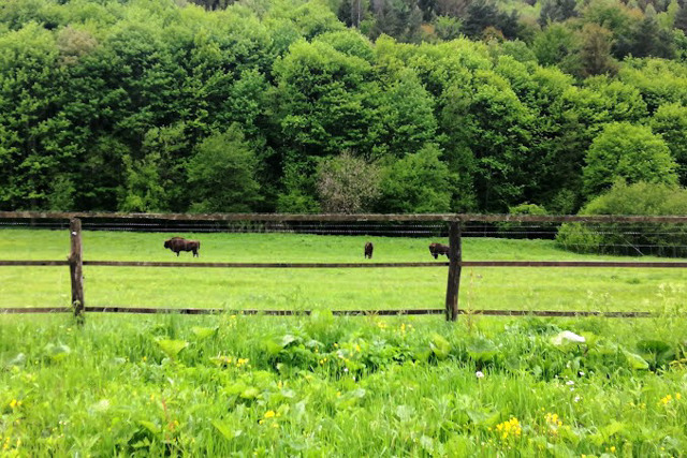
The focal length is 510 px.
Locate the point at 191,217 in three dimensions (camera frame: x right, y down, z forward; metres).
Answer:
(-2.01, -0.16, 6.79)

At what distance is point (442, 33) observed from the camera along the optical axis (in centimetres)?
7631

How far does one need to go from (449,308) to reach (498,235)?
1523 inches

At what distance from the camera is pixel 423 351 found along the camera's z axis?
5.16m

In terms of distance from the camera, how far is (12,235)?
35.2m

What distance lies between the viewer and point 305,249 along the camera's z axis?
28859 mm

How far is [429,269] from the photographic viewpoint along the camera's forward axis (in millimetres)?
22344

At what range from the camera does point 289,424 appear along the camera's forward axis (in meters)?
3.64

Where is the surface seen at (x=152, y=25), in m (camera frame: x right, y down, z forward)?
(-19.06, -20.40, 51.34)

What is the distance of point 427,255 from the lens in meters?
28.5

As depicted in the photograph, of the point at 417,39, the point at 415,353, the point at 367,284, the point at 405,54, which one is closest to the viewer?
the point at 415,353

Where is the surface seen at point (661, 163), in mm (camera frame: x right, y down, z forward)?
(28054, -5772, 45250)

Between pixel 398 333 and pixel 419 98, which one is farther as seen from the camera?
pixel 419 98

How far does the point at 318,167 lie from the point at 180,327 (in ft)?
133

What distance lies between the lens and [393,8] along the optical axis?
77.2m

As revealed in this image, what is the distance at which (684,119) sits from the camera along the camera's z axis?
50.1m

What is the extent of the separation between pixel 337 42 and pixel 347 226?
2216 centimetres

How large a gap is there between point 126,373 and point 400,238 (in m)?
31.8

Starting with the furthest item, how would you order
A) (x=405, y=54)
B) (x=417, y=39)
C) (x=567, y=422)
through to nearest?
1. (x=417, y=39)
2. (x=405, y=54)
3. (x=567, y=422)

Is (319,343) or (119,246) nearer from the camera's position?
(319,343)

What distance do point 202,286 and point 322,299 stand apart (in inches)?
216

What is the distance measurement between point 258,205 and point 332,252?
21754 millimetres

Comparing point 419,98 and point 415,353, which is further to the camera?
point 419,98
